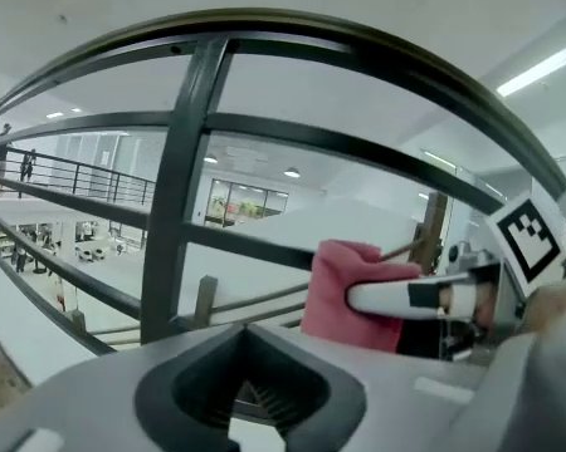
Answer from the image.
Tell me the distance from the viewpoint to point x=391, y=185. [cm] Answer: about 277.0 cm
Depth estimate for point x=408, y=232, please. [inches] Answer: about 66.3 in
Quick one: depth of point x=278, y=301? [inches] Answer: about 65.0 in
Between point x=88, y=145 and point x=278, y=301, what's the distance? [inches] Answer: about 298.5 in
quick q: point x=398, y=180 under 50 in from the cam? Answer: no
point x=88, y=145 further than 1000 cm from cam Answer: no
